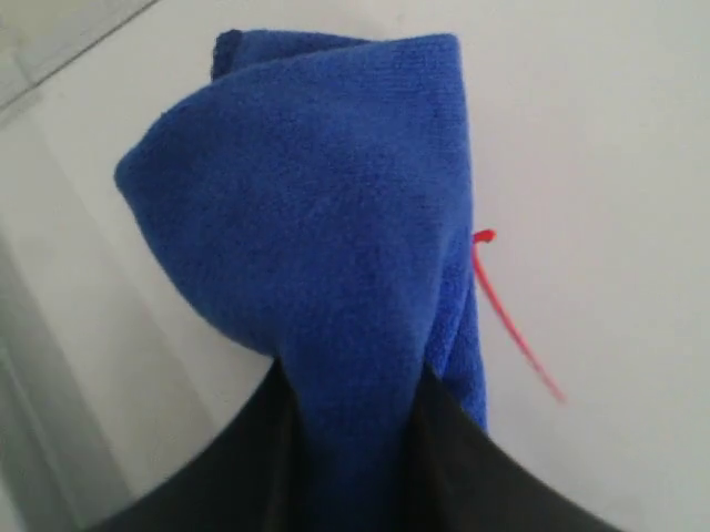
Guess how far the whiteboard at (598, 123) is from the lens. Report lengths in inches.
5.7 in
Distance of the marker at (507, 320) from the lens? Report lengths in inches.
5.3 in
Which of these is closer to the viewer: pixel (629, 396) or pixel (558, 78)?
pixel (629, 396)
Determine whether pixel (660, 299) is positioned at a distance of less than 2.6 in from the camera. Return a boolean.
false
In this picture, how far from the camera is pixel (621, 402)? Report lengths in inches.
5.1 in
What depth would a depth sensor at the camera report for pixel (510, 32)? Report lengths in inches.
6.1 in
Distance between the whiteboard at (598, 123) and the marker at (507, 320) please
Report lengths in inches.
2.3 in
